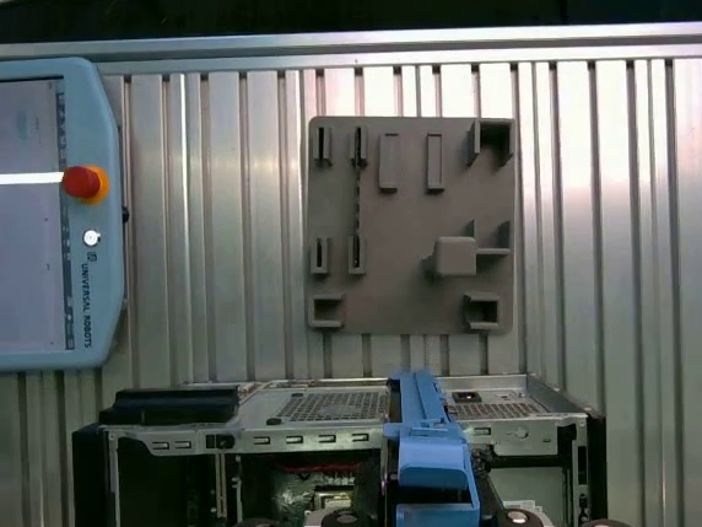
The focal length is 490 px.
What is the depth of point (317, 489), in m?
0.48
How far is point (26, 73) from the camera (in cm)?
45.4
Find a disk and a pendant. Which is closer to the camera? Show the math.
Disk: pixel (424, 446), depth ≈ 13.8 cm
Pendant: pixel (55, 211), depth ≈ 45.7 cm
Depths: 13.8 < 45.7
Closer to the camera: disk
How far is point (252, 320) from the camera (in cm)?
49.0
